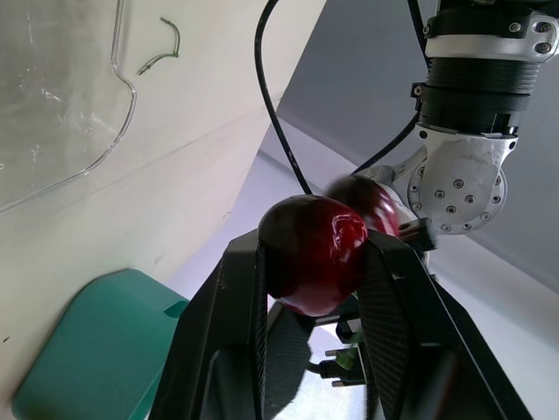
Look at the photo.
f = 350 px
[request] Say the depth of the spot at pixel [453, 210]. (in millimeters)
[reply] It's about 215 mm away.
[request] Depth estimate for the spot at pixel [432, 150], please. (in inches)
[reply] 8.3 in or so.
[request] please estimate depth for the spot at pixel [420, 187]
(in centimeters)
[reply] The camera is 21.3 cm from the spot at pixel [420, 187].
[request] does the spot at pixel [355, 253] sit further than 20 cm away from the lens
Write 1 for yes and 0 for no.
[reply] 0
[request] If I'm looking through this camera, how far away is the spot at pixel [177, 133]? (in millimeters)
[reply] It's 417 mm away.
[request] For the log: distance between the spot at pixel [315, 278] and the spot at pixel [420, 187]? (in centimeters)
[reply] 15.4 cm
